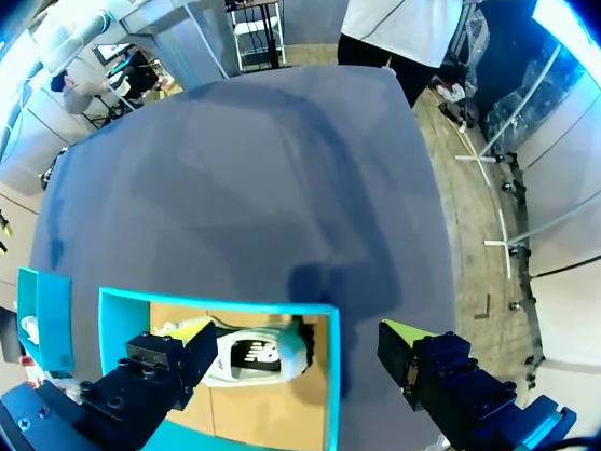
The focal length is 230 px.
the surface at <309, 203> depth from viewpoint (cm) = 42.0
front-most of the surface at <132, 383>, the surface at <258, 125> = surface at <132, 383>
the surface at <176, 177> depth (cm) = 47.7
